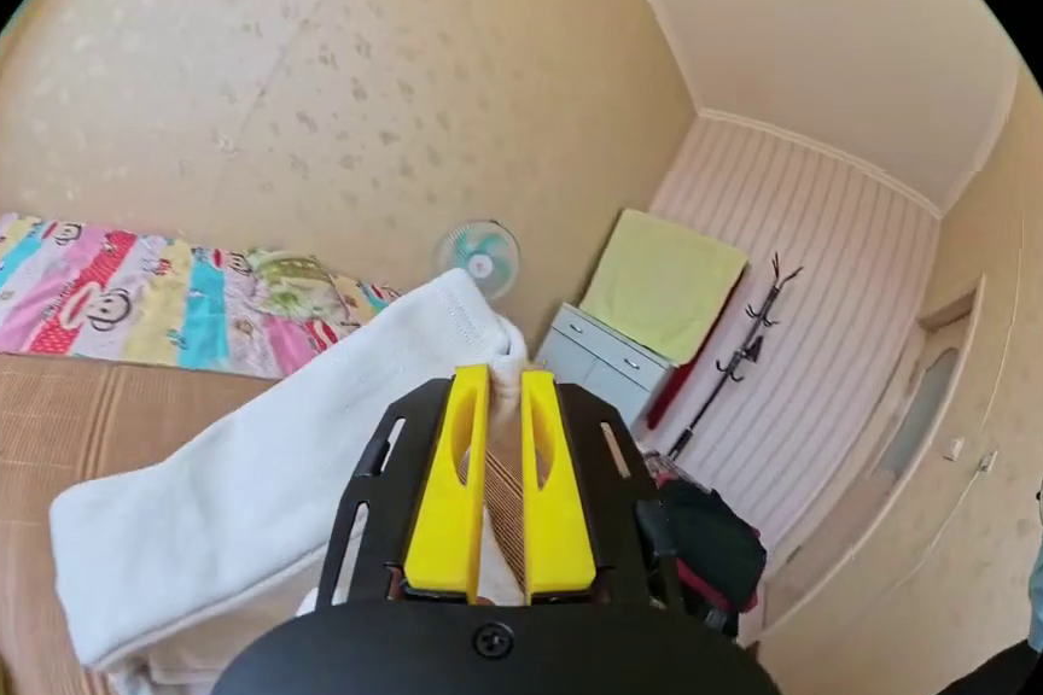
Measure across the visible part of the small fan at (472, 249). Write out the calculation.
Physical size ≈ 44.5 cm
Opposite edges: (447, 235), (517, 275)
Size in pixels = √((517 − 447)² + (275 − 235)²) = 81 px
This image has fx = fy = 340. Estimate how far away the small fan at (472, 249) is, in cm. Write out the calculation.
Distance from the camera = focal length × physical size / size in pixels = 340 × 44.5 / 81 = 186.8 cm
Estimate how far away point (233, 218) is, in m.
1.156
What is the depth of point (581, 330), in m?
2.874
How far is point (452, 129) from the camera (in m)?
1.590
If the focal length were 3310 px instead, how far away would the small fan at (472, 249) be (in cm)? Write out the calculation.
Distance from the camera = focal length × physical size / size in pixels = 3310 × 44.5 / 81 = 1818.5 cm
